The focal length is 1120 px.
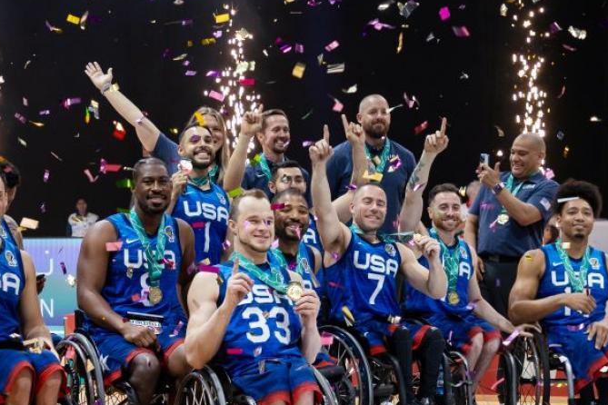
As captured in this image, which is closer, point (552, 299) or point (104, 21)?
point (552, 299)

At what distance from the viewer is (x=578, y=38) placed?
12.2 metres

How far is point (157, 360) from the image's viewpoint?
14.7ft

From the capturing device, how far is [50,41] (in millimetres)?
14028

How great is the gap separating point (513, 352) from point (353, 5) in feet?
23.6

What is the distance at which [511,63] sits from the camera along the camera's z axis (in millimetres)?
12280

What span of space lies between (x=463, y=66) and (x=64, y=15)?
16.5 ft

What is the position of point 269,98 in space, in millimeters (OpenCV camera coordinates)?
(-409, -1223, 13263)

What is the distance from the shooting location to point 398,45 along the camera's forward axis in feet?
41.0

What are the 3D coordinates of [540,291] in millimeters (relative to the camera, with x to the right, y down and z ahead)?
(1220, 464, 5846)

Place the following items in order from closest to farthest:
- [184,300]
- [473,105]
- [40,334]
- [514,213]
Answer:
1. [40,334]
2. [184,300]
3. [514,213]
4. [473,105]

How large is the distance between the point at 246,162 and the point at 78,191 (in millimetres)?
8739

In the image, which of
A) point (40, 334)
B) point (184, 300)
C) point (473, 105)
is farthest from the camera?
point (473, 105)

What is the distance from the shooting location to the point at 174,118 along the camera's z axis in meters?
14.0

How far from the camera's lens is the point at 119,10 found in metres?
13.8

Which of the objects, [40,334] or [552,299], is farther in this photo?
[552,299]

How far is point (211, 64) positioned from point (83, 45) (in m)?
1.65

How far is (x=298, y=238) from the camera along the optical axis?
4615 mm

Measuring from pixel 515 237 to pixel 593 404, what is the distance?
1.06m

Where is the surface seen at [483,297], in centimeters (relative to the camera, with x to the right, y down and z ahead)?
(101, 54, 638)

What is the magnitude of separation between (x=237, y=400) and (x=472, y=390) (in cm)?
181

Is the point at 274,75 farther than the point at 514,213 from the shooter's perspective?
Yes

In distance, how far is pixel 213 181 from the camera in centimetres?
548
